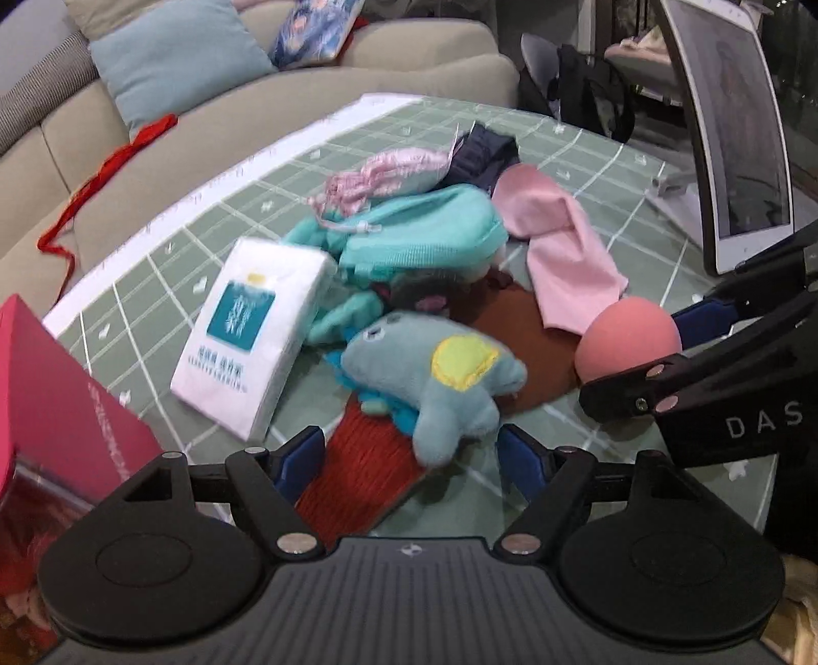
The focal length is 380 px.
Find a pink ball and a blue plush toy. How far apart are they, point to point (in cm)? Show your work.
Pink ball: pixel (629, 340), depth ≈ 13.3 cm
Blue plush toy: pixel (435, 369), depth ≈ 13.9 cm
Difference across the image ≈ 7.8 cm
Depth difference = 13.9 − 13.3 = 0.6 cm
Total distance = √(difference across the image² + depth difference²) = √(7.8² + 0.6²) = 7.8 cm
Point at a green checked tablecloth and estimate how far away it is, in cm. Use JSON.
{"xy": [639, 205], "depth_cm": 25.7}
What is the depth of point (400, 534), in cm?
13.9
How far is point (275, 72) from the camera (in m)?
0.810
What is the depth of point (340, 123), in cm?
43.9
